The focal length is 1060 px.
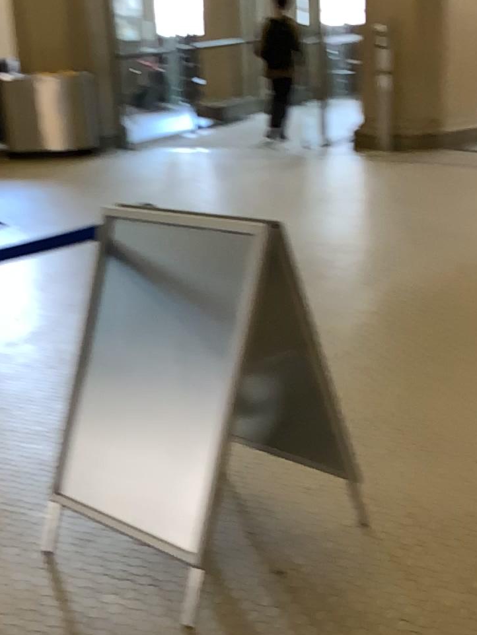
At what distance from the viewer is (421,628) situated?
265cm

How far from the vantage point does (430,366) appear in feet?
14.9

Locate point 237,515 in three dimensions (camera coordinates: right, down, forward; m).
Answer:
(0.00, 0.62, 3.30)

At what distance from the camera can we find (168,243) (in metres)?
2.86

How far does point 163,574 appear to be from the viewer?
2.94 meters

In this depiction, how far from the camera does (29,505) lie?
3416mm

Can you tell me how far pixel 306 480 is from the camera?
3481mm

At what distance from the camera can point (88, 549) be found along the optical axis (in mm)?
3097

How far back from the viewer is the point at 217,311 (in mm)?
2712

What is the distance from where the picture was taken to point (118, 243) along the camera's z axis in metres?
2.97

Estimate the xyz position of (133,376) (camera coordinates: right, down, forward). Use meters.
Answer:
(-0.29, 0.16, 2.92)
